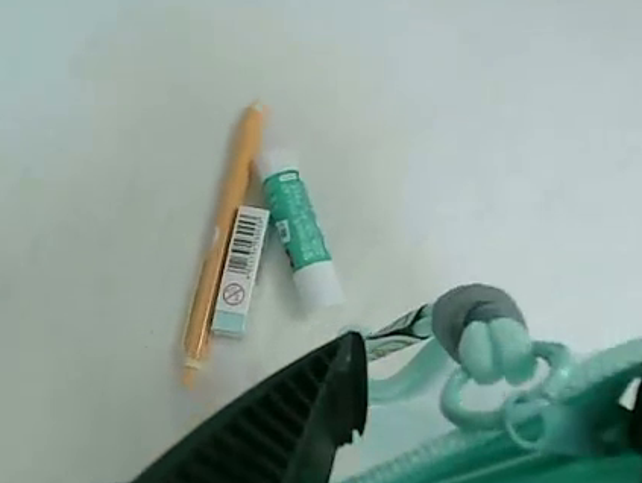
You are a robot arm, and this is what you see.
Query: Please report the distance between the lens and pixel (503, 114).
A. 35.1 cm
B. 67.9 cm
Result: A.
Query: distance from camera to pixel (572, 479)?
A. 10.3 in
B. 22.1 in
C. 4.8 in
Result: C.
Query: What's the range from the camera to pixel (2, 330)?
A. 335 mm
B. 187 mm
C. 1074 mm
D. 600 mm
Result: A.
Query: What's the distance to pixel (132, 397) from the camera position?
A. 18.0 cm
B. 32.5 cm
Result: B.
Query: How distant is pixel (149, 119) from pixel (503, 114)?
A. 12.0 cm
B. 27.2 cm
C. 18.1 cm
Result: C.
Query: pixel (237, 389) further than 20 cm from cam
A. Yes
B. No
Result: A.
